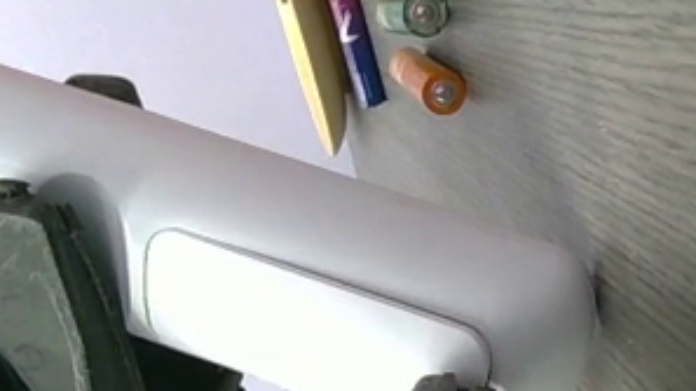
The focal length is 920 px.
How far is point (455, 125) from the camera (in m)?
0.235
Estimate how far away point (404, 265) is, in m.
0.144
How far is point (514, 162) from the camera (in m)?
0.186
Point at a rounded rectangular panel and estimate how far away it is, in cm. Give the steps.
Pixel: (308, 300)
Edges: (147, 277), (426, 374)
Size in pixels = sqrt((426 - 147)^2 + (374 - 277)^2) = 295 px
True size ≈ 5.0 cm
Distance from the camera = focal length * true size / size in pixels = 920 * 5.0 / 295 = 15.6 cm
